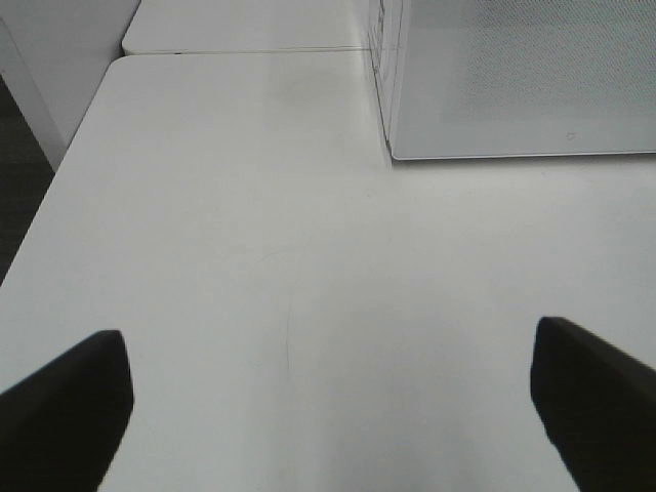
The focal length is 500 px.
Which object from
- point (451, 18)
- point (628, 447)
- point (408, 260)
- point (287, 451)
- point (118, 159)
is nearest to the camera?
point (628, 447)

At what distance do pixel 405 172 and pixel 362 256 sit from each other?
12.3 centimetres

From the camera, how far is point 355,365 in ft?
1.25

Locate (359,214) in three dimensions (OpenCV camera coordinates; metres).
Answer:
(0.032, -0.009, 0.488)

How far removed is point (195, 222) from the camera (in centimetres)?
48.3

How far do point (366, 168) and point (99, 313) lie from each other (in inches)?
11.33

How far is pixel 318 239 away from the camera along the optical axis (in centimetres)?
46.7

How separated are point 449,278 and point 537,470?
158 mm

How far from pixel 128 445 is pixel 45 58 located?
0.39m

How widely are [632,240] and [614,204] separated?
0.151 feet

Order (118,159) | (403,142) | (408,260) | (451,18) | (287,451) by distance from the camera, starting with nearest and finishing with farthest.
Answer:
(287,451), (451,18), (408,260), (403,142), (118,159)

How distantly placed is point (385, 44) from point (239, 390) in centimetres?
36.0

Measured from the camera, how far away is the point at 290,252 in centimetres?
45.7

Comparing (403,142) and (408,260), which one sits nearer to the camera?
(408,260)

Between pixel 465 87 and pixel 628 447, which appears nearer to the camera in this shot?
pixel 628 447

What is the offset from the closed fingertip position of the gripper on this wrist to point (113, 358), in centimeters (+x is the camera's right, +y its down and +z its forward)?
(-4.7, -0.2, -0.9)

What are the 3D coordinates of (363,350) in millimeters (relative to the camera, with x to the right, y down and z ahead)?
(29, 97, 389)

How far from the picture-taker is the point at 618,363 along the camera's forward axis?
0.09m

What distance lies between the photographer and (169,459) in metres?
0.34

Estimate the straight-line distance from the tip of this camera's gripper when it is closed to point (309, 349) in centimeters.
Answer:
27.7

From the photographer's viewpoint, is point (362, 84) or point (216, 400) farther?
point (362, 84)

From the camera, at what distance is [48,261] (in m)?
0.45

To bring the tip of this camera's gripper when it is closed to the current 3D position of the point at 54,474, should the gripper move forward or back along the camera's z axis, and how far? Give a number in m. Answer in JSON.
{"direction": "back", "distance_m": 0.031}

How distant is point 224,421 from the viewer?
352 mm

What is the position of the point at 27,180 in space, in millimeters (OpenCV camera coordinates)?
(-972, -140, 1662)

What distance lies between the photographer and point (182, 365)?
0.38m

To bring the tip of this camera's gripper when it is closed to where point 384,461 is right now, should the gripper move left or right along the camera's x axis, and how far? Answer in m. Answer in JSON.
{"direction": "right", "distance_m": 0.038}
